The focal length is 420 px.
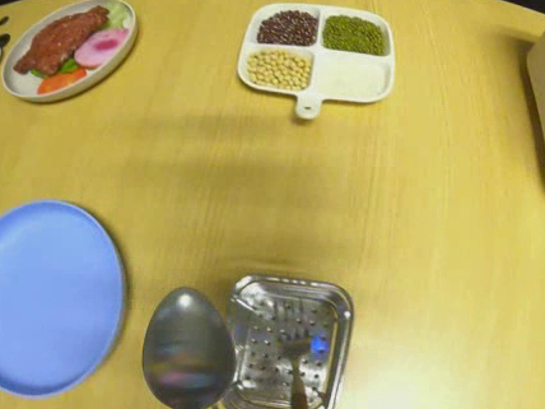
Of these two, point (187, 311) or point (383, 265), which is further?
point (383, 265)

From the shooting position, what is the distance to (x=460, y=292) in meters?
0.326

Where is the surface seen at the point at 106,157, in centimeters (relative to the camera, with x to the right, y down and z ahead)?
(-17.5, -6.3, 42.3)

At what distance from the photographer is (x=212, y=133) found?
41.6 centimetres

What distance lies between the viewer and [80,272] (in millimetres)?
363

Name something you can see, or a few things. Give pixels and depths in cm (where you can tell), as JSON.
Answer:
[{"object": "spoon", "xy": [187, 351], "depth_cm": 13.3}, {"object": "blue plate", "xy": [41, 297], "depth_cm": 35.9}, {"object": "food plate", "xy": [70, 47], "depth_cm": 47.9}, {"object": "divided tray", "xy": [318, 55], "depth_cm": 42.3}, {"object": "wire cutlery holder", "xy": [287, 351]}, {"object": "light wooden table", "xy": [490, 335], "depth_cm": 30.8}]

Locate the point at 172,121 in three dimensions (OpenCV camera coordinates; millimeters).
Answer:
(-102, -104, 430)

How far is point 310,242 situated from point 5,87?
1.495 ft

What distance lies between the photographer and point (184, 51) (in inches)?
18.71

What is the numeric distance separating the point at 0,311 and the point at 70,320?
0.307 feet

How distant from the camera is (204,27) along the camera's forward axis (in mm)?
491

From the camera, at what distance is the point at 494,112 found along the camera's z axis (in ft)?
1.281

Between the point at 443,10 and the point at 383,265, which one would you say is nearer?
the point at 383,265

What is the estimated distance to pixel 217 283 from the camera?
353 mm

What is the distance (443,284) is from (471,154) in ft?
0.485

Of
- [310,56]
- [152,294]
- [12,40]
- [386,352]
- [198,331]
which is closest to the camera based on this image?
[198,331]

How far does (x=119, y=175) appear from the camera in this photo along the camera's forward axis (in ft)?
1.349

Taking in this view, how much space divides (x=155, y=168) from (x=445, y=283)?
0.297m
